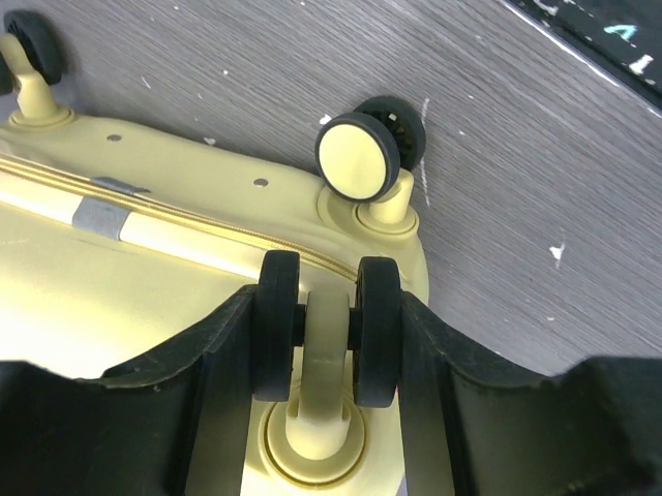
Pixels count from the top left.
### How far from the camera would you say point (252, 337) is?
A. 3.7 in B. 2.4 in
A. 3.7 in

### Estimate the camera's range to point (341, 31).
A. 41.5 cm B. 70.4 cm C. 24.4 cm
C. 24.4 cm

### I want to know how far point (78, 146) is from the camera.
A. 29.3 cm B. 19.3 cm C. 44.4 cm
A. 29.3 cm

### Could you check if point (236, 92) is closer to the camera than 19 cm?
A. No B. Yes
A. No

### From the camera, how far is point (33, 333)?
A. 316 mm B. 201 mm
B. 201 mm

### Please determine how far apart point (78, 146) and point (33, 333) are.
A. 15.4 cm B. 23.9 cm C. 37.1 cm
A. 15.4 cm

